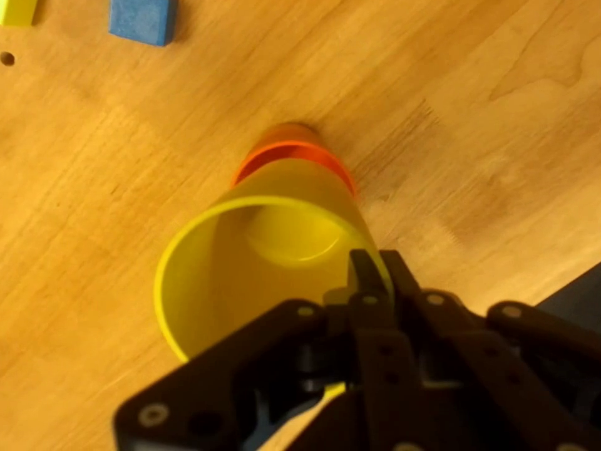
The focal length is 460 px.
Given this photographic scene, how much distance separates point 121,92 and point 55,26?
0.185ft

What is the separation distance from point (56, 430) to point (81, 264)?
8.39 inches

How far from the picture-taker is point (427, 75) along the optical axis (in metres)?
0.329

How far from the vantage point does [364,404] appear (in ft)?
0.263

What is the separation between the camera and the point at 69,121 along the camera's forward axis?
33.2cm

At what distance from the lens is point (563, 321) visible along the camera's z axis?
0.117 metres

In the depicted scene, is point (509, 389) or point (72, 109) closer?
point (509, 389)

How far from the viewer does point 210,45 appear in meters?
0.313

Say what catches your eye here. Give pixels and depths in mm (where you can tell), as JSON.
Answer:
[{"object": "yellow cup", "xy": [263, 275], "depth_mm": 210}, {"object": "orange-red cup", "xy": [288, 150]}]

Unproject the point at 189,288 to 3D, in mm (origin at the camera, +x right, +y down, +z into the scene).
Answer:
(-41, 23, 168)

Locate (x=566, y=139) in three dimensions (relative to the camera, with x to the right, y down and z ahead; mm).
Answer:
(202, -65, 355)

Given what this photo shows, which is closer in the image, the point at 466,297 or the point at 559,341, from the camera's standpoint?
the point at 559,341

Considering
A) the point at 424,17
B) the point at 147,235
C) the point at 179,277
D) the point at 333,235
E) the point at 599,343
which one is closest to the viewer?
the point at 599,343

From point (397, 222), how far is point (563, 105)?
147 millimetres

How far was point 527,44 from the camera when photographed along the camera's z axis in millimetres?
322

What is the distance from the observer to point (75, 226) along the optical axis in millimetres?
370

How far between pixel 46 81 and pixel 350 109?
0.217 metres

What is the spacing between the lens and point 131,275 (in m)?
0.393
